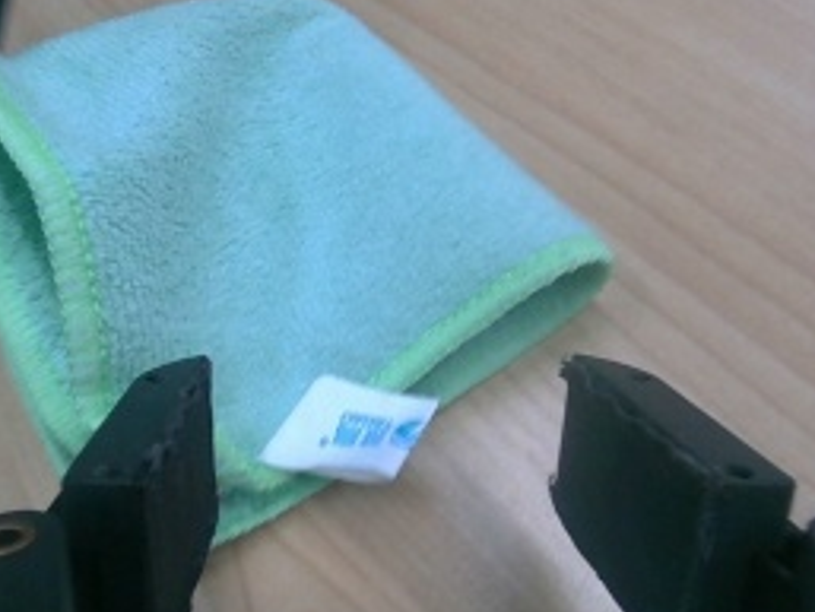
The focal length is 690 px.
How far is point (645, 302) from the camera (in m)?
0.156
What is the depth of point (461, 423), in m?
0.151
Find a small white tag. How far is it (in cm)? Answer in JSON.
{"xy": [347, 439], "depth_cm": 13.6}
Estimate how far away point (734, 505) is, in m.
0.068
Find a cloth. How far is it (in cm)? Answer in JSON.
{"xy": [233, 201], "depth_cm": 16.3}
